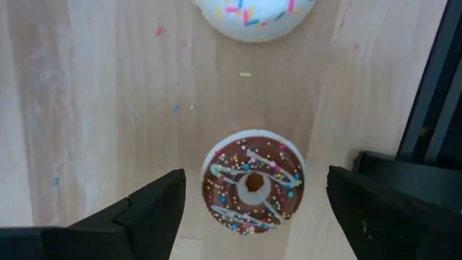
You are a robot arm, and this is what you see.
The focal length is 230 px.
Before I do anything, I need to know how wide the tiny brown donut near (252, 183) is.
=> 1.8 in
